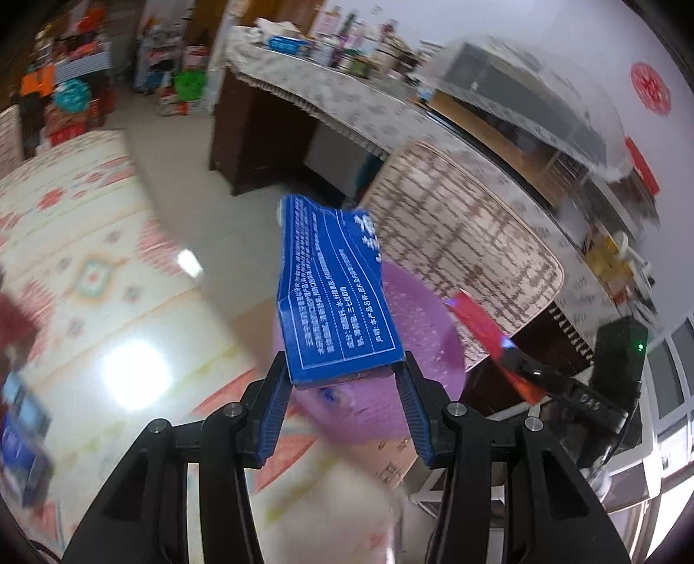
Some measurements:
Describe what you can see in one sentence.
My gripper is holding a blue package with white writing above a purple plastic bin, in a cluttered room with a patterned table on the left and a cloth-covered sideboard behind.
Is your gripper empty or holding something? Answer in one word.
Holding
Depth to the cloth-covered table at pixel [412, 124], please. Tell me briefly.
Approximately 66.4 centimeters.
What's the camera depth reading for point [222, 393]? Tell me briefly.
Close to 18.3 centimeters.
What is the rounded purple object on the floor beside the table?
A plastic bin
